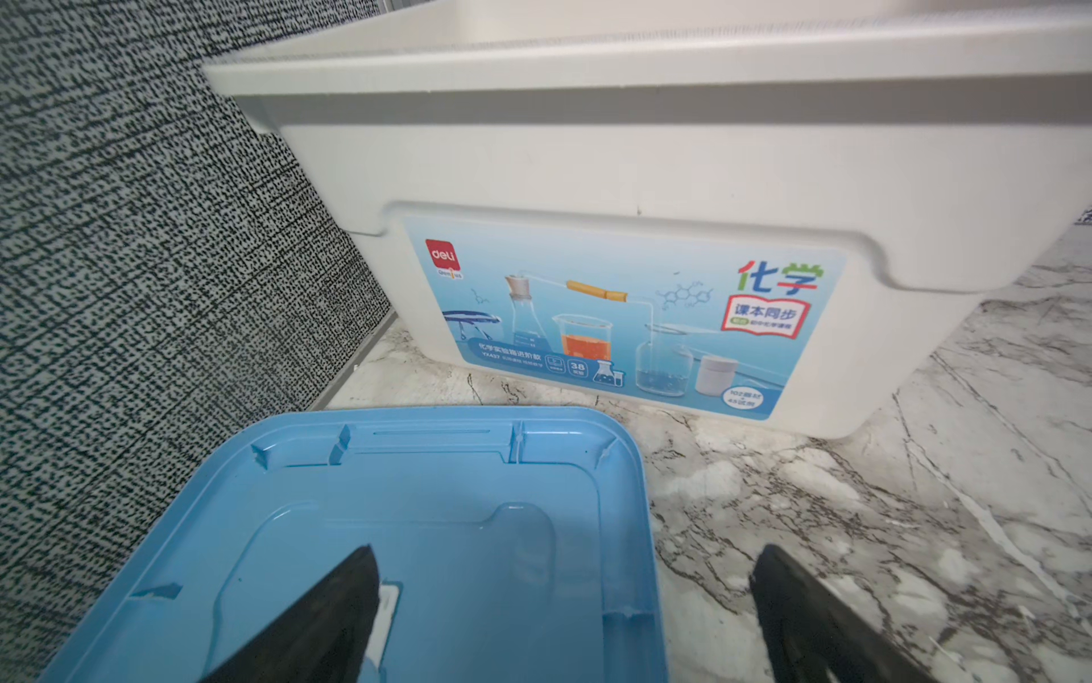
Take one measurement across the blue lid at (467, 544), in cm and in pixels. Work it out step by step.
True size ~ 24.6 cm
Edge pixels: (141, 544), (652, 544)
Size in the image = 652 - 141 = 511 px
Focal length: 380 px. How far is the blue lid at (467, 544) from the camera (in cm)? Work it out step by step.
Depth = focal length * true size / size in the image = 380 * 24.6 / 511 = 18.3 cm
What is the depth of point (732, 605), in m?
0.162
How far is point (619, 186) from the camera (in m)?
0.133
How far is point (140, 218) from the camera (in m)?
0.214
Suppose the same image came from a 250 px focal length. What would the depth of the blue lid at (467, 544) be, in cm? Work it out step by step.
Depth = focal length * true size / size in the image = 250 * 24.6 / 511 = 12.0 cm
